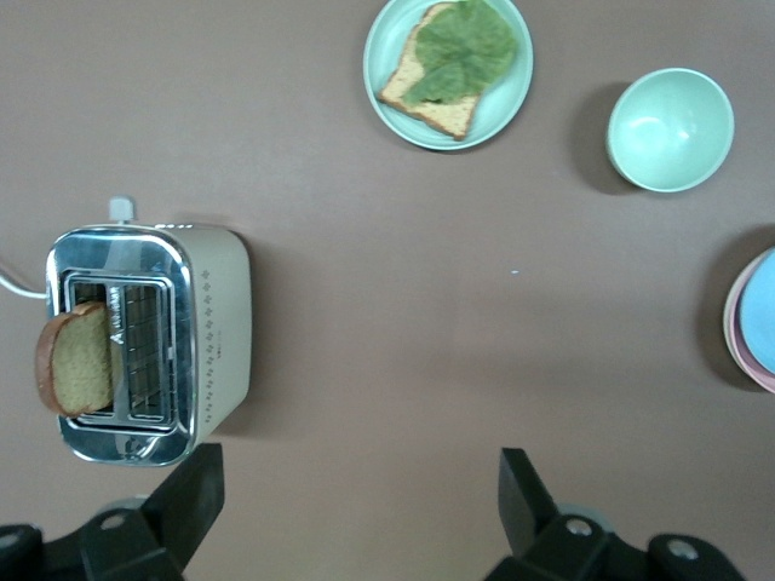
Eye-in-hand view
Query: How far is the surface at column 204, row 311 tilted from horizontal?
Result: Around 88 deg
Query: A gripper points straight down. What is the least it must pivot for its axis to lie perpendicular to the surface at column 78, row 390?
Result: Around 74 deg
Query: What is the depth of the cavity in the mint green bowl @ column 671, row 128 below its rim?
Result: Around 3 cm
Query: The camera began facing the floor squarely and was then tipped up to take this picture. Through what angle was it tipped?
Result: Around 8 deg
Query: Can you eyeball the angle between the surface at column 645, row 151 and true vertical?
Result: Around 87 deg
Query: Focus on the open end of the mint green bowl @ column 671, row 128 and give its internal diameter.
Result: Around 13 cm
